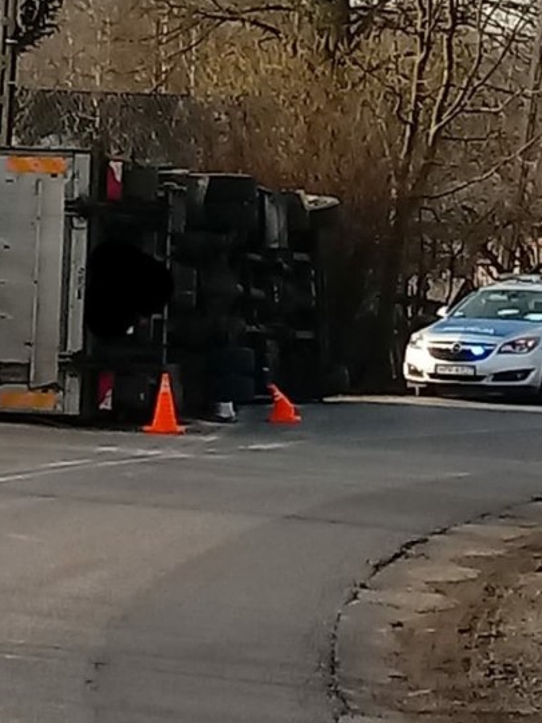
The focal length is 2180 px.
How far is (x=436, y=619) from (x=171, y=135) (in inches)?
1007

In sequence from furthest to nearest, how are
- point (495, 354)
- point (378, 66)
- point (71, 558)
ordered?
point (378, 66) > point (495, 354) > point (71, 558)

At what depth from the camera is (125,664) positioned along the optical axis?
30.3 ft

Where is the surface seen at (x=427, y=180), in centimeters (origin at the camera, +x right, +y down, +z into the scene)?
(236, -273, 3278)

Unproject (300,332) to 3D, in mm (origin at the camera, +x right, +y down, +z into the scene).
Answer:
(339, -333, 25124)

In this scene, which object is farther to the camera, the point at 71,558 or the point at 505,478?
the point at 505,478

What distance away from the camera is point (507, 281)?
28887mm

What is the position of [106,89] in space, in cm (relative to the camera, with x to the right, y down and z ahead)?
(-335, -554, 4407)

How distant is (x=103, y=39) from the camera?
149ft

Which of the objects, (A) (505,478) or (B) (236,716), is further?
(A) (505,478)

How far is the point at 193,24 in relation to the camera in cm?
3841

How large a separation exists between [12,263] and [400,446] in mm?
3961

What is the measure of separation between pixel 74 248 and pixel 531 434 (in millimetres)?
5257

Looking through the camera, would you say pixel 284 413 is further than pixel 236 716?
Yes

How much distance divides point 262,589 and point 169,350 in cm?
1023

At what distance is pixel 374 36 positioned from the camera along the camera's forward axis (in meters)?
36.3

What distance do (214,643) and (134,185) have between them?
11.1 meters

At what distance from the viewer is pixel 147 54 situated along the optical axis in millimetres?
39841

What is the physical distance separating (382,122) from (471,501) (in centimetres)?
1574

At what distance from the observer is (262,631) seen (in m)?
10.3

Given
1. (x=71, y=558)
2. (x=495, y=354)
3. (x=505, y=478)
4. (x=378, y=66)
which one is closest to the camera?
(x=71, y=558)

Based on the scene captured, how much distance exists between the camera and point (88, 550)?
1248cm

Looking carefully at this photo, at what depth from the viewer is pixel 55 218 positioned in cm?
1998
